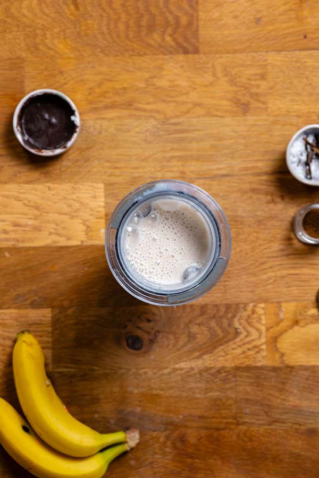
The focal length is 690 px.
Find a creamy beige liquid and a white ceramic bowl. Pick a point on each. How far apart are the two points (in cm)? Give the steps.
Creamy beige liquid: at (167, 241), depth ≈ 65.7 cm
White ceramic bowl: at (46, 151), depth ≈ 71.2 cm
Difference across the image ≈ 15.6 cm
Depth difference = 71.2 − 65.7 = 5.5 cm
Total distance = √(difference across the image² + depth difference²) = √(15.6² + 5.5²) = 16.5 cm
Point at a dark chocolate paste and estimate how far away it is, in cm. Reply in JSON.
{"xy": [46, 121], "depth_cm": 71.7}
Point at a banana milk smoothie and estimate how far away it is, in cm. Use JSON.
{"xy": [168, 242], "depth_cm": 65.7}
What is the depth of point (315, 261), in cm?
72.3
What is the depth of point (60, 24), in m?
0.722
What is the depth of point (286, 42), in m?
0.723
